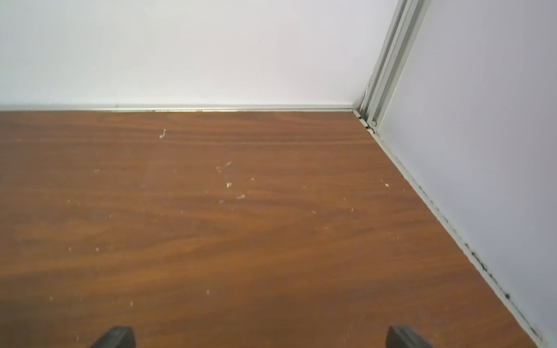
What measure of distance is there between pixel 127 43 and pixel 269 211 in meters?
0.30

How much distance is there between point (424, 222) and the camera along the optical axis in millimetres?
311

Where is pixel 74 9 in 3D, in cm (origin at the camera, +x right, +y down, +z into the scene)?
(-26.0, -19.6, 32.9)

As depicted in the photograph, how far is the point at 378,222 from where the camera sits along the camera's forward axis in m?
0.30

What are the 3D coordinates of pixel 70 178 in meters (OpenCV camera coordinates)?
(-0.226, 0.005, 0.274)

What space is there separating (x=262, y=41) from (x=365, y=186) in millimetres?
243

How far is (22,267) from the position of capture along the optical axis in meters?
0.19

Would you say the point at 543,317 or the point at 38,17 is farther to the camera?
the point at 38,17

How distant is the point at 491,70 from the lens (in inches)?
12.40

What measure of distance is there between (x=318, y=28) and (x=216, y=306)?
382mm

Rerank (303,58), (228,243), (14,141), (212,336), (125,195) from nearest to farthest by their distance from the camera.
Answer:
(212,336)
(228,243)
(125,195)
(14,141)
(303,58)

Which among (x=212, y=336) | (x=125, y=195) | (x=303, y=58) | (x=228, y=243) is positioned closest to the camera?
(x=212, y=336)

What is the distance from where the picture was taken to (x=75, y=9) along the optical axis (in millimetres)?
329

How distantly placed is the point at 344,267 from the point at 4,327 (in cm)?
25.8

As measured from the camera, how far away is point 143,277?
205 mm

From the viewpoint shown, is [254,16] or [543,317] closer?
[543,317]

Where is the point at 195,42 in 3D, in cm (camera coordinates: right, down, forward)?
(-12.0, -17.5, 38.7)

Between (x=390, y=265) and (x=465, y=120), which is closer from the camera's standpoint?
(x=390, y=265)

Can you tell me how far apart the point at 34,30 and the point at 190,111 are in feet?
0.71

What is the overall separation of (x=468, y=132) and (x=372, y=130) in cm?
16.3

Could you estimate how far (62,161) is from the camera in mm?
293

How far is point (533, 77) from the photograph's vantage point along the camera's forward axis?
279mm

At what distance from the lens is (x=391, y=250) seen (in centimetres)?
27.1
